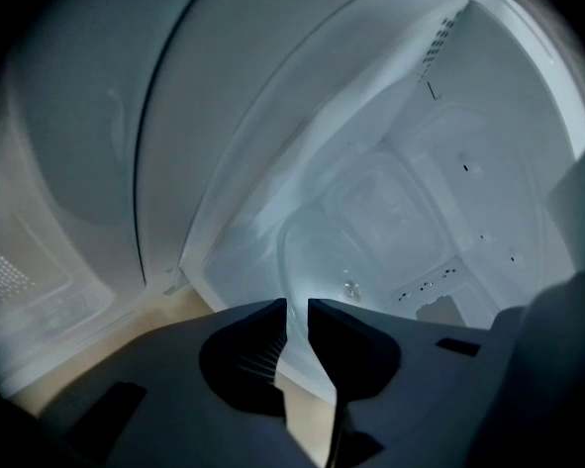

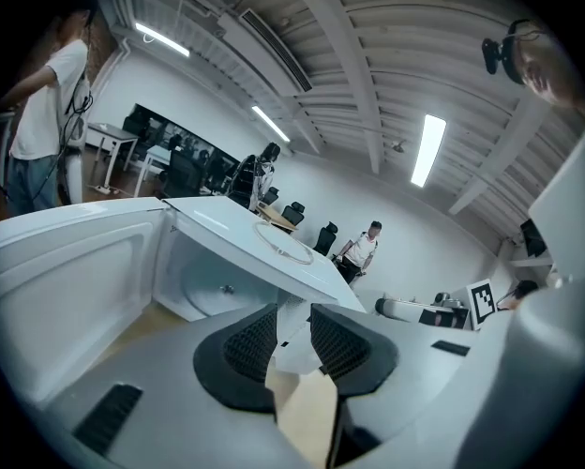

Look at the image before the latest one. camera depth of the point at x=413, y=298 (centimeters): 24
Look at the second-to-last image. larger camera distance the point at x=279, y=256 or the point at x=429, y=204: point at x=429, y=204
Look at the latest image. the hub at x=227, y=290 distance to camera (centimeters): 38
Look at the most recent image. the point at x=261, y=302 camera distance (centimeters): 42
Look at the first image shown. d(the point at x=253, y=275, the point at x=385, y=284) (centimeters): 30
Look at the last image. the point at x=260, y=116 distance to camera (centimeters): 304
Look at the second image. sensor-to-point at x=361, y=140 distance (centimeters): 244
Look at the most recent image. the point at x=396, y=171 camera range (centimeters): 243
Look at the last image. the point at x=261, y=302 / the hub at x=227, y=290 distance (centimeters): 11
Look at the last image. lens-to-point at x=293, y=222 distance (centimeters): 319
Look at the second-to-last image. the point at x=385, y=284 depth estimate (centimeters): 29
